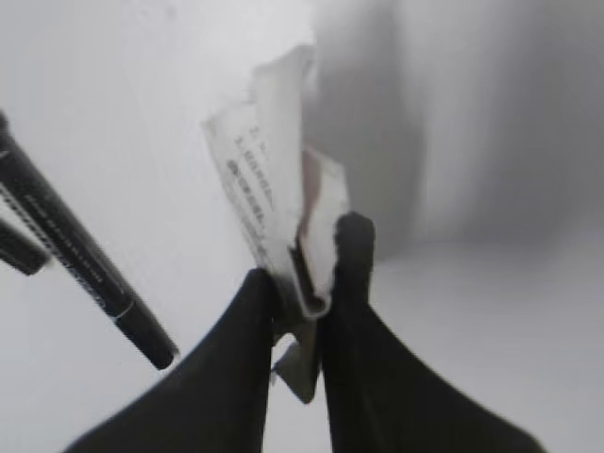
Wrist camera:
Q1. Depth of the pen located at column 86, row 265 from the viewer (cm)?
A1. 15.3

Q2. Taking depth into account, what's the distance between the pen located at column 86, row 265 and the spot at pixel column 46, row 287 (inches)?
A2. 1.2

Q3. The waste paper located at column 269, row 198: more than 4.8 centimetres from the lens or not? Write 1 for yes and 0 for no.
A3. 1

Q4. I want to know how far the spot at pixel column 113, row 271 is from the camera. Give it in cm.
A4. 16.2

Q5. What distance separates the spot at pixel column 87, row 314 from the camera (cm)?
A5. 17.5

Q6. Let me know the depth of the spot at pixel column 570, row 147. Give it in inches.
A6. 4.5

